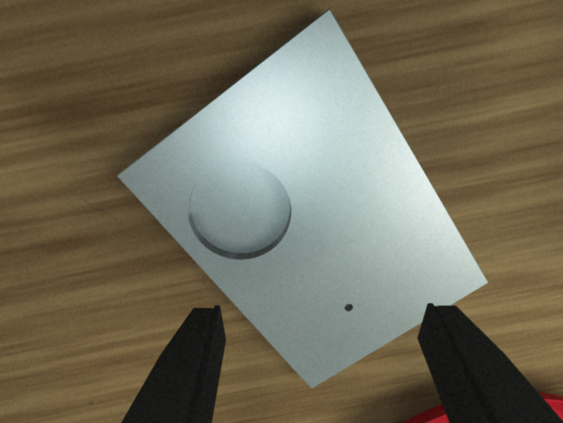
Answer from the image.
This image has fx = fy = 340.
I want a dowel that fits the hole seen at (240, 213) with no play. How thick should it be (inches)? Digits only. 2
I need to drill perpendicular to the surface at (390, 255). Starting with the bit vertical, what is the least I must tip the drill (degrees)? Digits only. 0
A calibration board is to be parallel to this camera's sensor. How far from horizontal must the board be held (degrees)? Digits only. 19
